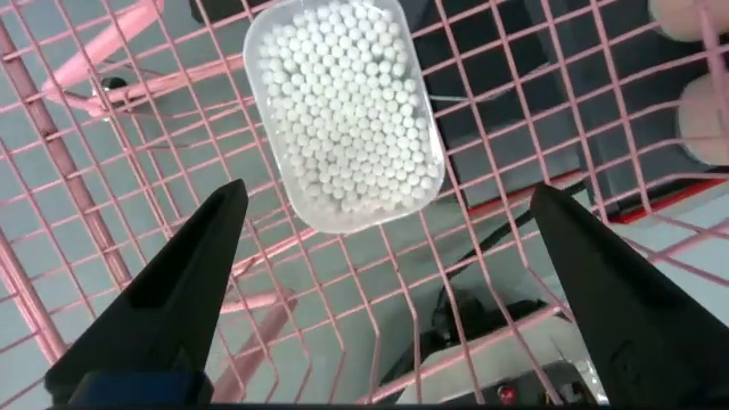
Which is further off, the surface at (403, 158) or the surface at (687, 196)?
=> The surface at (687, 196)
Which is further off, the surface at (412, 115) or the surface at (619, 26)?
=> The surface at (619, 26)
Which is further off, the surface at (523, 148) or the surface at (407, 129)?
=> The surface at (523, 148)
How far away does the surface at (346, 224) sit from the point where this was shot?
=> 14.7 cm
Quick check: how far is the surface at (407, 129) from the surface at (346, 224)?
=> 4.3 cm
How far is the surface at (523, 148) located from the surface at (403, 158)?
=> 59.3 cm
